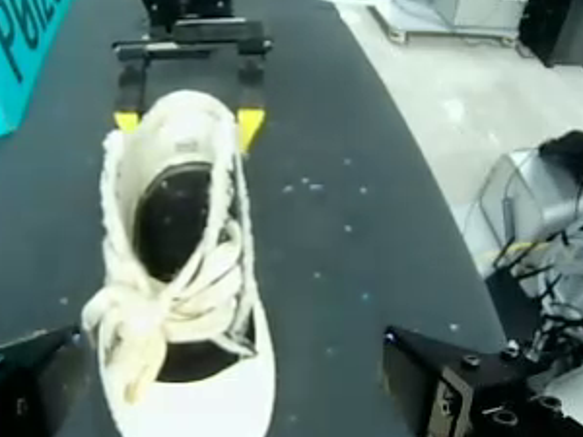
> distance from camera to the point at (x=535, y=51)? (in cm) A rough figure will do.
176 cm.
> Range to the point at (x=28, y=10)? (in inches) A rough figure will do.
14 in.
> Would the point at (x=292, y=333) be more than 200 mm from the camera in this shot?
Yes.
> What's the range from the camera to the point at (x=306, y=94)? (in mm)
381 mm.
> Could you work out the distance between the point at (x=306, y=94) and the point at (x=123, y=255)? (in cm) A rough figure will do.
26 cm.
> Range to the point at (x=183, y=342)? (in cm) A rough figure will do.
18 cm.
